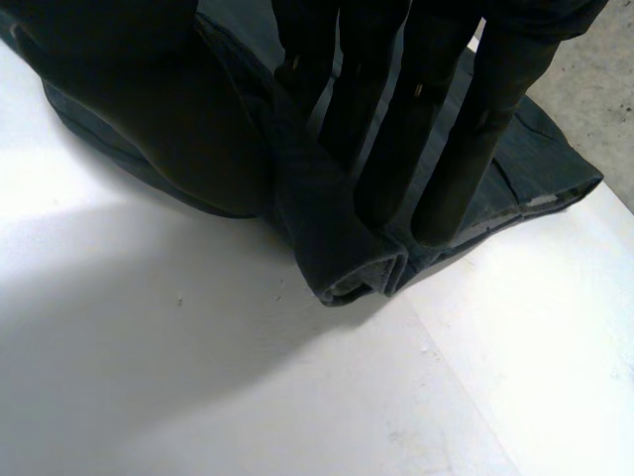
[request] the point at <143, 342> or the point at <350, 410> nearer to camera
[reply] The point at <143, 342>.
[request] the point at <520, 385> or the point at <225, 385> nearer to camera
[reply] The point at <225, 385>.
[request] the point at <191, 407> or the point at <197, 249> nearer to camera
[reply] The point at <191, 407>.
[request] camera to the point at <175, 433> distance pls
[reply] 0.108 m.
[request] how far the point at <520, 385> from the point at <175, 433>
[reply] 0.172 m.
